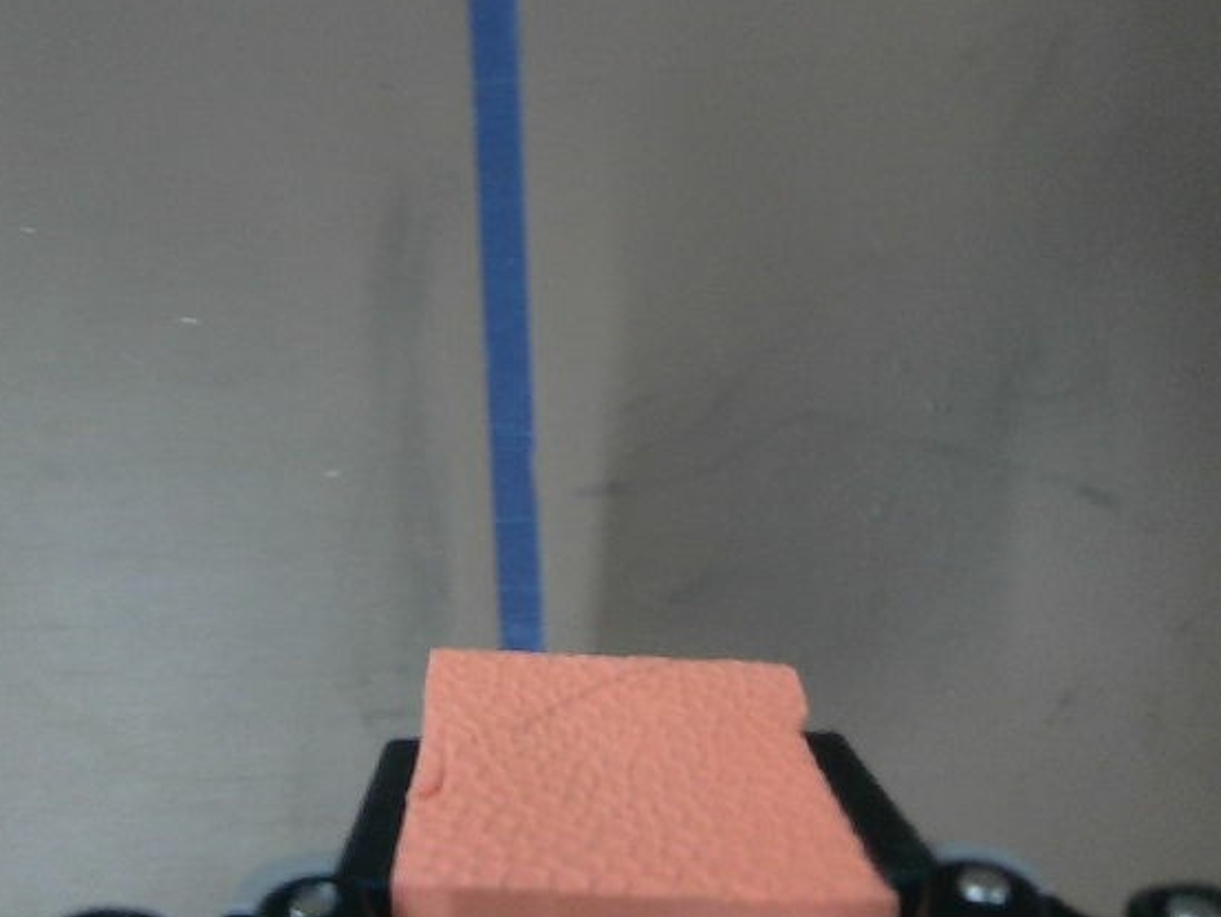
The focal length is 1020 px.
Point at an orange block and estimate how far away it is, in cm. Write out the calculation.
Position in the image: (602, 801)
Edges: (411, 797), (831, 797)
Size in pixels = 831 - 411 = 420 px
True size ≈ 5.0 cm
Distance = focal length * true size / size in pixels = 1020 * 5.0 / 420 = 12.1 cm
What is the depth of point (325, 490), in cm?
22.8
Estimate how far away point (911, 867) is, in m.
0.113
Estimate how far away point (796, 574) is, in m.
0.232
